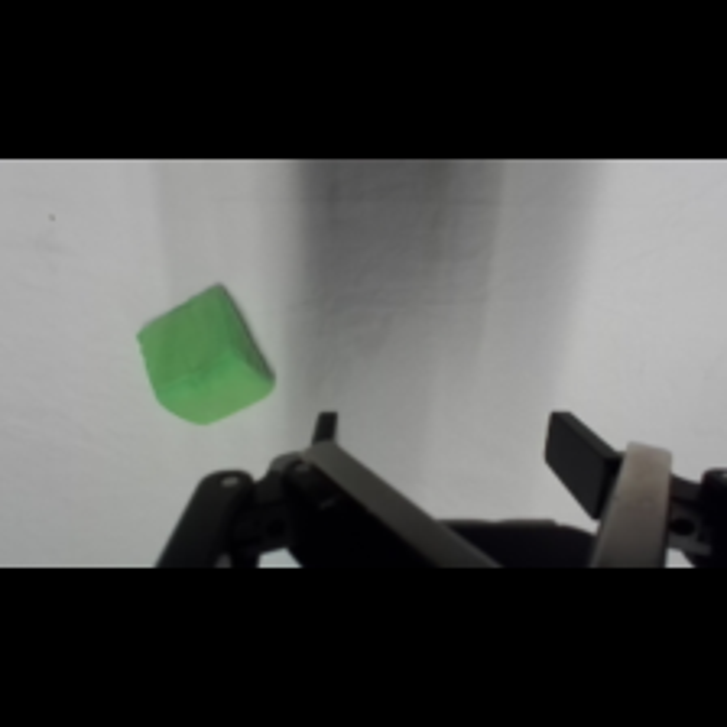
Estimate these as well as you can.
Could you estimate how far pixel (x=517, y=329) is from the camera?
Approx. 356 mm
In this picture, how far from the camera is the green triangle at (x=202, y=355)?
Approx. 289 mm
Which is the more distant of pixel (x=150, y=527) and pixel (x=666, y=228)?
Pixel (x=150, y=527)
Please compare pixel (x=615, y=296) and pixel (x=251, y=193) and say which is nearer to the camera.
Pixel (x=251, y=193)
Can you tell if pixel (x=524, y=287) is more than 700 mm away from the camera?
No
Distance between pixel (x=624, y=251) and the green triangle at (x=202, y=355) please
Approx. 361 mm
